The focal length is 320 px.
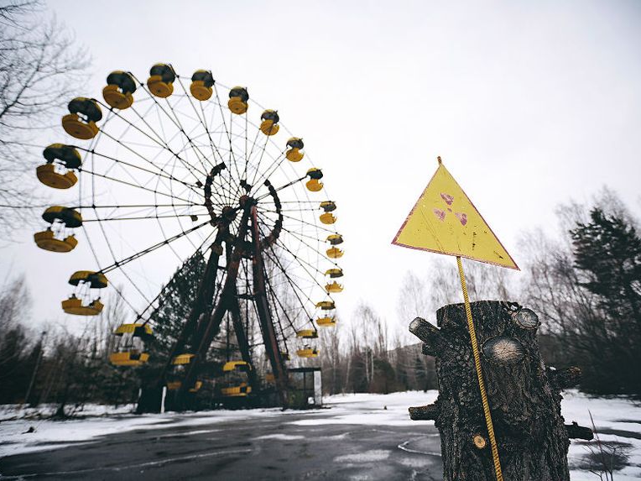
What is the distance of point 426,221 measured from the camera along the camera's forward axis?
2.92m

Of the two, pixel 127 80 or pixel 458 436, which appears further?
pixel 127 80

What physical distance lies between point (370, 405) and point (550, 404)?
18.8 metres

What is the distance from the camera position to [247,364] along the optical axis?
1564 cm

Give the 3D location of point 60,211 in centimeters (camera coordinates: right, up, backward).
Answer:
(-782, 85, -948)

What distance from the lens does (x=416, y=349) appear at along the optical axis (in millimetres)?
37621

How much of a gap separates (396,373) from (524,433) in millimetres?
37217

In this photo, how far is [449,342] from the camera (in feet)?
8.81

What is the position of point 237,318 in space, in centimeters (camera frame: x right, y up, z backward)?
(-485, -458, -1846)

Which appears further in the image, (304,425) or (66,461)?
(304,425)

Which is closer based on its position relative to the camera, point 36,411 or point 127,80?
point 127,80

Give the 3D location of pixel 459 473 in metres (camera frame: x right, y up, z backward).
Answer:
(1.02, -1.70, -2.32)

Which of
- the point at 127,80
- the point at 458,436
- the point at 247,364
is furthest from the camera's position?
the point at 247,364

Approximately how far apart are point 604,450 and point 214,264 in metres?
16.2

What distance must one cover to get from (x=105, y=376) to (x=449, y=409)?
2710cm

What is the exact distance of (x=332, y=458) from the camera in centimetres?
564

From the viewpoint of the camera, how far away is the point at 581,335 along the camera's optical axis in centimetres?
1460

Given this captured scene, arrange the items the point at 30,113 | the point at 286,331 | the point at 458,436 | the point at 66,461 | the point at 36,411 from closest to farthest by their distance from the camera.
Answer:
the point at 458,436 → the point at 66,461 → the point at 30,113 → the point at 36,411 → the point at 286,331

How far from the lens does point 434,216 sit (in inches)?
118

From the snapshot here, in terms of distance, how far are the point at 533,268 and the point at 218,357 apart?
2763 cm

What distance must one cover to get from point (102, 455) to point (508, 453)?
7.74 m

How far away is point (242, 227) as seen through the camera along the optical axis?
16549 mm

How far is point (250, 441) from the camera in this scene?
7541mm
